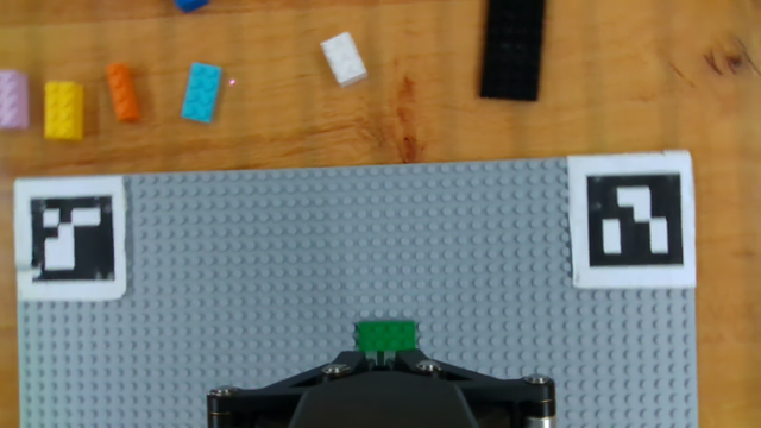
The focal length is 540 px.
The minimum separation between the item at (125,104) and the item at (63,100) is 1.8 centimeters.
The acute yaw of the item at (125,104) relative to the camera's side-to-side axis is 76 deg.
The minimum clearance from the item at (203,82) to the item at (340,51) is 5.9 centimeters.
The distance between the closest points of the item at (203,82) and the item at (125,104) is 2.5 centimeters.
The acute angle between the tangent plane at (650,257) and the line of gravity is 89 deg.
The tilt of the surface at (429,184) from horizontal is 0 deg.
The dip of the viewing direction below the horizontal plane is 86 deg.
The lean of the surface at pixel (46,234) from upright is 89 deg.
